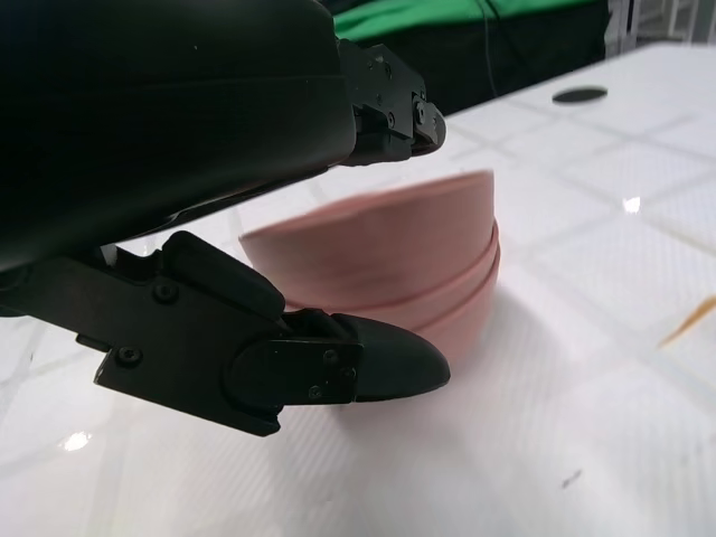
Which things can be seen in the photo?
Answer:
A black robot gripper, stacked pink bowl-like items, a white surface with grid lines, a dark round spot, a small orange-brown mark or object, and black and green material in the background.
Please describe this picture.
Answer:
A black robot gripper is next to a stack of pink bowl-like items on a shiny white surface with a grid pattern, with black and green material behind.
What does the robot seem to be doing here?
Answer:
The gripper seems to be picking up or setting down a bowl-like item.
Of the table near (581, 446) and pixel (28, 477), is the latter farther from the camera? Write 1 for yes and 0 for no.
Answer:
1
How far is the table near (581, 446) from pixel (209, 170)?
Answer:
7.2 in
